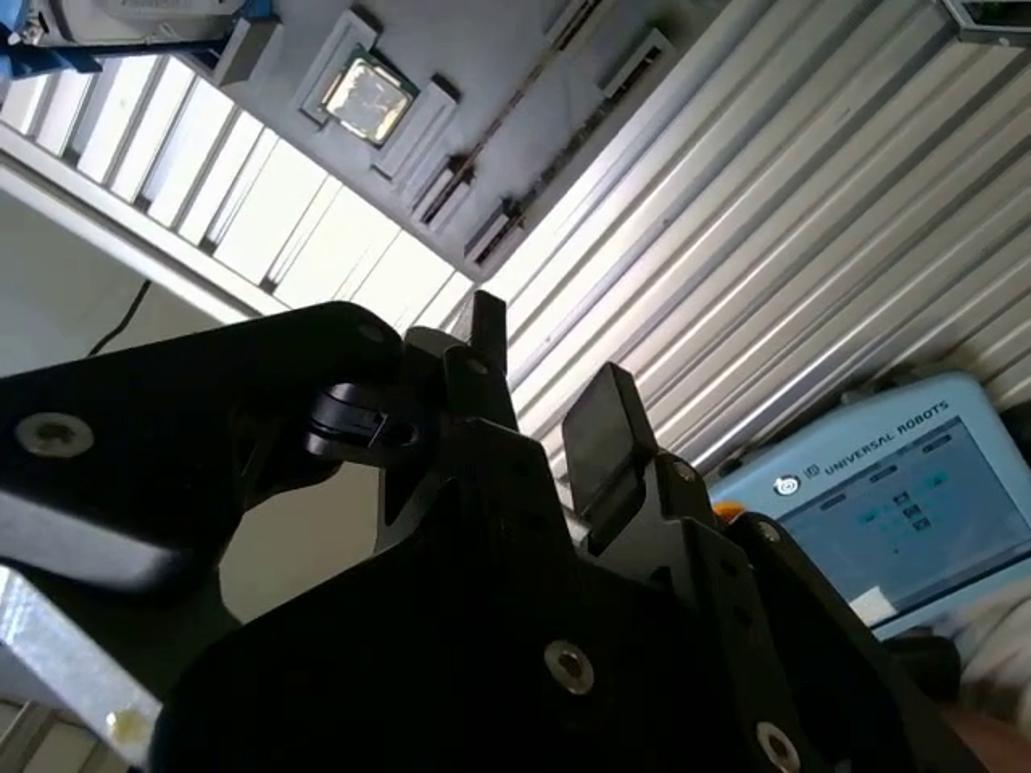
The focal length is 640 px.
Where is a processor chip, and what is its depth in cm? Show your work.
Location: (366, 97)
Opposite edges: (347, 127), (389, 70)
Apparent size = √((389 − 347)² + (127 − 70)²) = 71 px
Physical size ≈ 3.5 cm
Distance = focal length × physical size ÷ apparent size = 640 × 3.5 ÷ 71 = 31.5 cm
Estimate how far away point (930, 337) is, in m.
0.40
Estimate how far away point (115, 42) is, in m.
0.22
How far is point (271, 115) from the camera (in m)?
0.33
